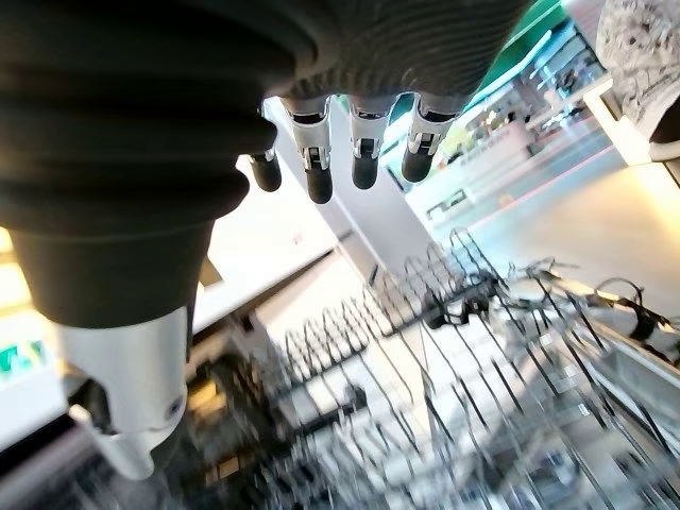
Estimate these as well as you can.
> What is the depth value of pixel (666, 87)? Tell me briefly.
The distance between the lens and pixel (666, 87) is 0.797 m.
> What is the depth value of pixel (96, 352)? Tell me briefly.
The distance between the lens and pixel (96, 352) is 0.064 m.
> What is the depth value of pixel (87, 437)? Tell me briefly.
The distance between the lens and pixel (87, 437) is 0.270 m.
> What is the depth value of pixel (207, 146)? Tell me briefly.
The distance between the lens and pixel (207, 146) is 0.057 m.
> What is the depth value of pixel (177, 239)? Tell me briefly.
The distance between the lens and pixel (177, 239) is 0.062 m.
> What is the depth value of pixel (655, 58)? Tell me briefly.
The distance between the lens and pixel (655, 58) is 0.787 m.
